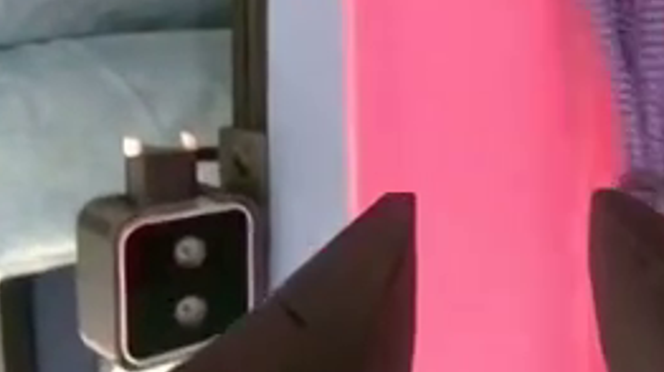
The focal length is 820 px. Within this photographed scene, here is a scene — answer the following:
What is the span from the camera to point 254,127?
0.890 feet

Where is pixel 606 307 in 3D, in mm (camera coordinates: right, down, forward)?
(32, 14, 96)

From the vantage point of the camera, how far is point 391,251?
8.5 centimetres

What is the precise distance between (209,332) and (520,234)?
11.7cm

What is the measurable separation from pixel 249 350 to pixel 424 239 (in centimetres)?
9.6

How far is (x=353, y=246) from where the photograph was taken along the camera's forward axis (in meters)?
0.09

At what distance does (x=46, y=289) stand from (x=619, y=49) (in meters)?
1.06

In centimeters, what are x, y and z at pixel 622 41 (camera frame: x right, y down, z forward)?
(6.2, -3.0, 16.7)

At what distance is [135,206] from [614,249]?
180 millimetres

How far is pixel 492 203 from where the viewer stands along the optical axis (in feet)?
0.56

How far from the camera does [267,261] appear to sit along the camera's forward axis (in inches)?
10.70

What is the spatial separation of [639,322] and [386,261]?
0.03 metres

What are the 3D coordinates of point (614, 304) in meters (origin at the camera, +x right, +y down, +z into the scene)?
(0.032, 0.014, 0.092)

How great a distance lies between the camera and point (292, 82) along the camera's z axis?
255mm

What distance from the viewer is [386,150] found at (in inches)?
5.90

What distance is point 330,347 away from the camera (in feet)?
0.22

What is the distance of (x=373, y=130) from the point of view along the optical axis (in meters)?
0.15

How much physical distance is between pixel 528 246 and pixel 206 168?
12.7cm
